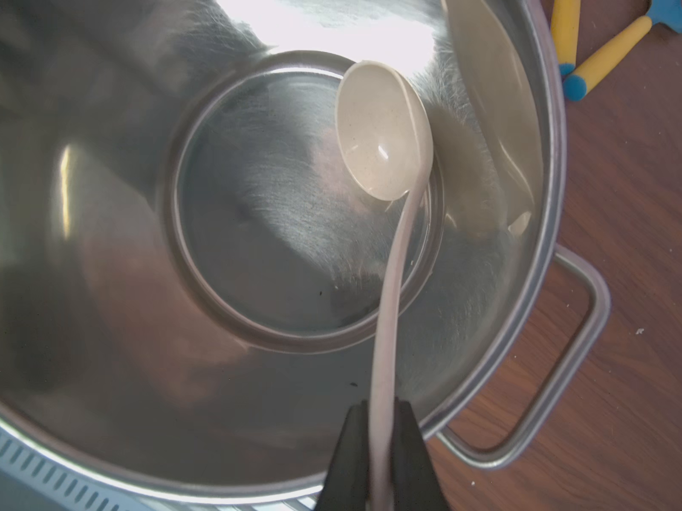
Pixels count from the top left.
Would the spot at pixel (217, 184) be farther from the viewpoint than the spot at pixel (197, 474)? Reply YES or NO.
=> YES
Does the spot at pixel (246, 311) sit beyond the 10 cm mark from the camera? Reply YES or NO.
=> YES
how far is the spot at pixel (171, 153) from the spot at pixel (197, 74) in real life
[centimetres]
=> 6.3
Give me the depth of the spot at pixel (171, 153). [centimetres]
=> 25.3
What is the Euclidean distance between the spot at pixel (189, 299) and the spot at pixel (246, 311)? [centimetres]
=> 4.6
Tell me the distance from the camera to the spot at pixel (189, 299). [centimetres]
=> 25.4
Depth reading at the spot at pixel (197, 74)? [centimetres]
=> 23.3
